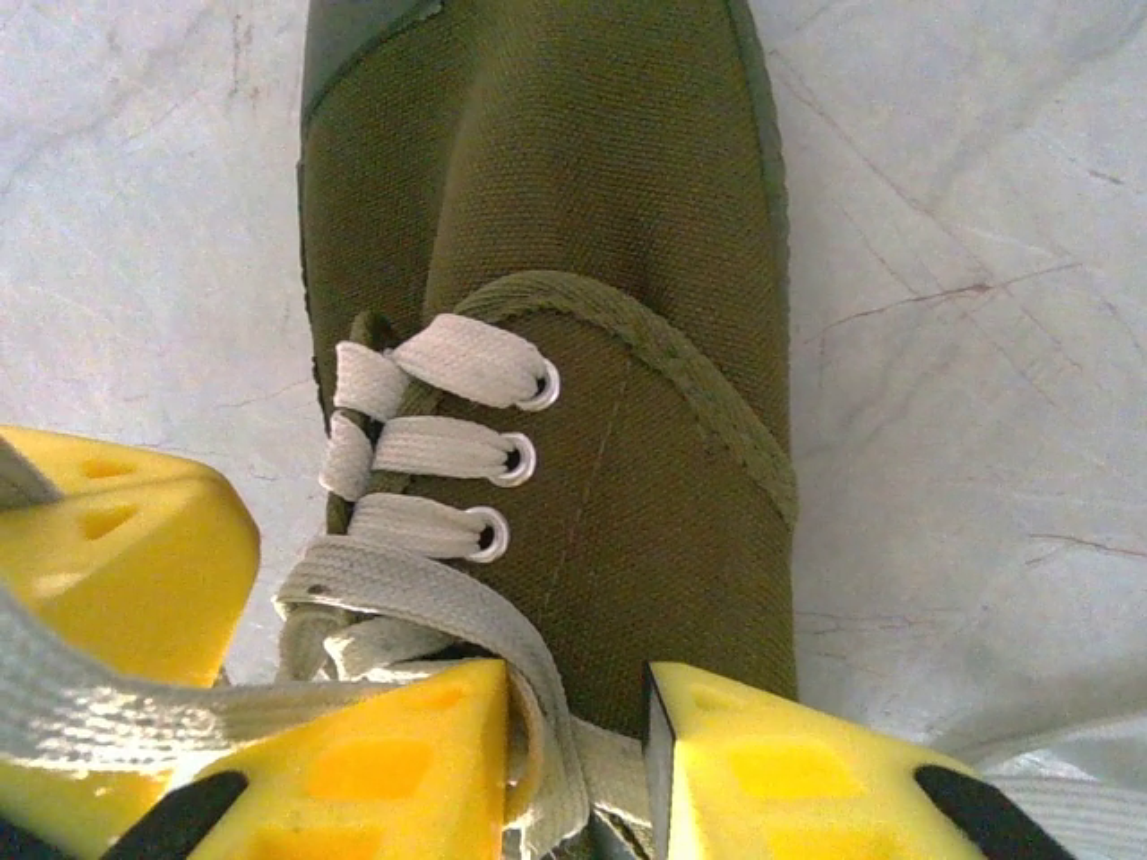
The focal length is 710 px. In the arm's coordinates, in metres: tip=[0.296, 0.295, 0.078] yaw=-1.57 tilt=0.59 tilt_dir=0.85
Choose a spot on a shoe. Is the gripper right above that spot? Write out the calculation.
Shoe: pixel (551, 174)
Going straight down, the gripper lands at: (576, 697)
Offset right in the image ≈ -0.013 m
Offset up in the image ≈ 0.074 m
Image right, in the arm's axes = (cos(yaw), sin(yaw)) = (cos(-1.57), sin(-1.57)) = (0.001, -1.000)
Image up, in the arm's axes = (-sin(yaw), cos(yaw)) = (1.000, 0.001)
Move = offset right × image right + offset up × image up = -0.013 × (0.001, -1.000) + 0.074 × (1.000, 0.001) = (0.074, 0.013) m
Target = tip + move = (0.296, 0.295) + (0.074, 0.013) = (0.370, 0.308) m
Length of the move = √(0.074² + 0.013²) = 0.075 m
Lined up (within 0.02 m)? 0.075 ≥ 0.02, so no
